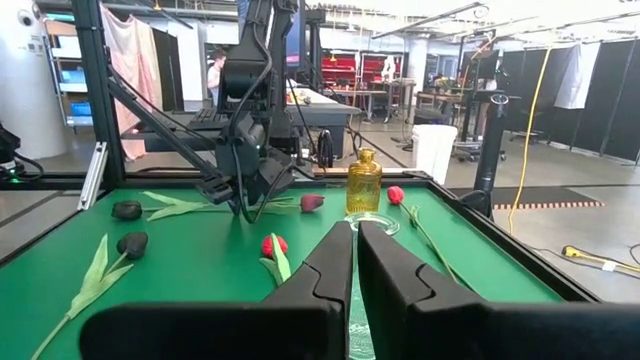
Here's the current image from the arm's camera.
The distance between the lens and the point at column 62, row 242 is 48 centimetres.
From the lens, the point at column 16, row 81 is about 344 centimetres away.
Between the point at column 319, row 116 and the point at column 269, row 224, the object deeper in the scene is the point at column 319, row 116.
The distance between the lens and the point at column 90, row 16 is 60 centimetres.
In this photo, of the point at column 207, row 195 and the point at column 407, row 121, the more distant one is the point at column 407, row 121.
